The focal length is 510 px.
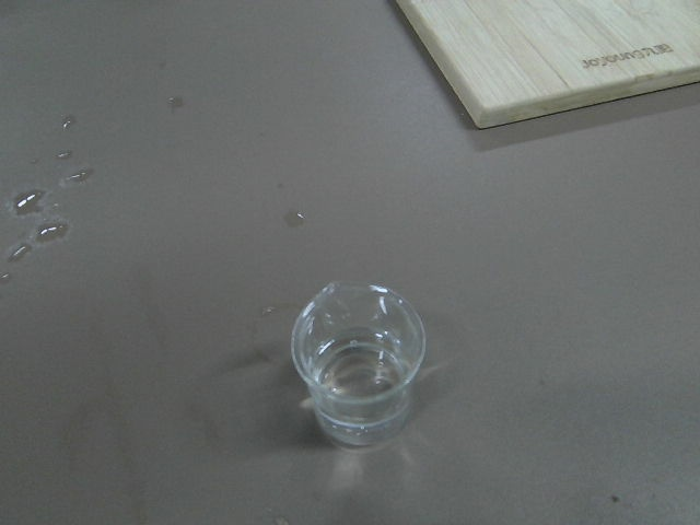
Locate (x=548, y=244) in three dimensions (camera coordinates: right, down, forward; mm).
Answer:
(111, -9, 285)

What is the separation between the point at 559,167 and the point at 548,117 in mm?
48

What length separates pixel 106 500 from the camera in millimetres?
216

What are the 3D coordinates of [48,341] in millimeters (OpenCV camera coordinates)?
(-156, 42, 260)

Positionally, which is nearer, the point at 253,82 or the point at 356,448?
the point at 356,448

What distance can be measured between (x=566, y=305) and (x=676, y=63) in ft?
0.700

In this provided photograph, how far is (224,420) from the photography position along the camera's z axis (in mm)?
234

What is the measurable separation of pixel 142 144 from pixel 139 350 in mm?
157

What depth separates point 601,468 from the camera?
216 millimetres

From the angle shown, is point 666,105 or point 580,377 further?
point 666,105

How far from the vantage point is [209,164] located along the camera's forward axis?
1.087 ft

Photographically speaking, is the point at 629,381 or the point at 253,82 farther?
the point at 253,82

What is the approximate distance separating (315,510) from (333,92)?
278mm

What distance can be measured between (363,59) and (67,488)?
1.102 ft

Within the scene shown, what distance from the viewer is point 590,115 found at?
346mm

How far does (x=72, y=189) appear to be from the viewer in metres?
0.322

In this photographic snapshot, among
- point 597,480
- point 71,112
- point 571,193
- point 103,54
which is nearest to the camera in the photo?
point 597,480

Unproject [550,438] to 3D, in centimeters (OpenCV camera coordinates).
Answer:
(8.9, 7.9, 22.4)

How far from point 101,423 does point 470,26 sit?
35.9 cm

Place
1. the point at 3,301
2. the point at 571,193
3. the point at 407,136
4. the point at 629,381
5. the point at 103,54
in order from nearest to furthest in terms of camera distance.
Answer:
the point at 629,381 → the point at 3,301 → the point at 571,193 → the point at 407,136 → the point at 103,54

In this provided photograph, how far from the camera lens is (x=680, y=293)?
0.866 feet

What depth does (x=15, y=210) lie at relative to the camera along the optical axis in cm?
31.4

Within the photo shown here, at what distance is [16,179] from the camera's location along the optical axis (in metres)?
0.329
